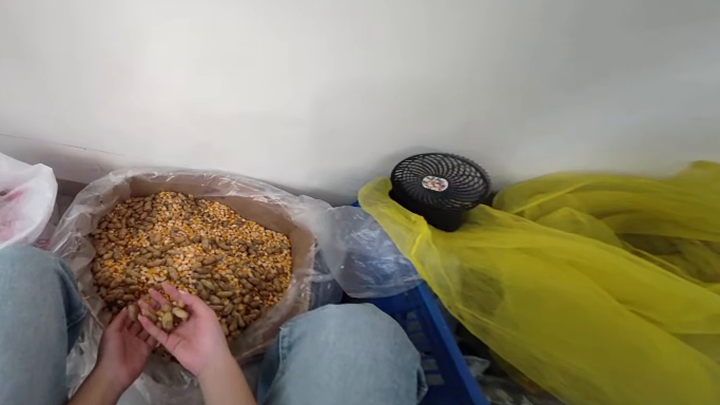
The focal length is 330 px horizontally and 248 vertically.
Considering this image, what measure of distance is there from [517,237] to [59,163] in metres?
0.938

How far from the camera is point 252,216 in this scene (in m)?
0.822

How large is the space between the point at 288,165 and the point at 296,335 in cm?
43.3

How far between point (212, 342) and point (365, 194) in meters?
0.424

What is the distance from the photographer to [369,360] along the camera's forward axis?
1.428 feet

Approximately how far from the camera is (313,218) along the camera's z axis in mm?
713

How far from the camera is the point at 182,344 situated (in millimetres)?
411

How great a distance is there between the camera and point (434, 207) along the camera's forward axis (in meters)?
0.755

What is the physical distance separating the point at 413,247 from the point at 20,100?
2.643 feet

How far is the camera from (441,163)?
739 millimetres

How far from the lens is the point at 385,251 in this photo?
2.229 ft

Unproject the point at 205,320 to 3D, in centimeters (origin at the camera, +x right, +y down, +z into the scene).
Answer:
(-17.8, 19.9, 42.1)

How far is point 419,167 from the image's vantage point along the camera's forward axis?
29.88 inches

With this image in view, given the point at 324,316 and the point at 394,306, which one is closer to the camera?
the point at 324,316

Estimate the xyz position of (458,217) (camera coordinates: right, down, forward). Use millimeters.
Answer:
(149, 26, 755)

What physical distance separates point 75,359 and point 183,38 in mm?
701

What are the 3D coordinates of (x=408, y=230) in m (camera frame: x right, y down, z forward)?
(0.066, 0.055, 0.669)

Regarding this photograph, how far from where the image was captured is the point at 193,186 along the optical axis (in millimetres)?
718

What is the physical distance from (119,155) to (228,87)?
35.5 cm

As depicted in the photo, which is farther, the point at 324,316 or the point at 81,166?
the point at 81,166
